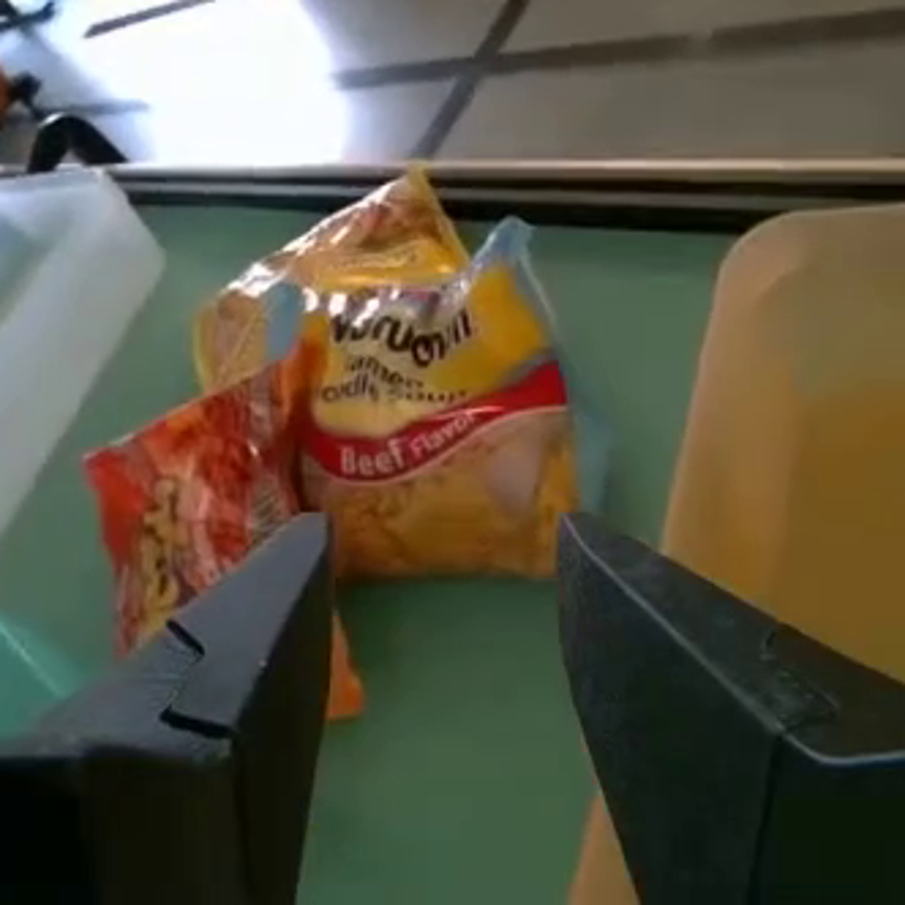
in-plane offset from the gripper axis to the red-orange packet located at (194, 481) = left: 0.08 meters, down: 0.08 meters
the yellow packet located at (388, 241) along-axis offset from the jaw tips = 0.29 meters
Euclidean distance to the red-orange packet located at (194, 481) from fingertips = 0.23 meters
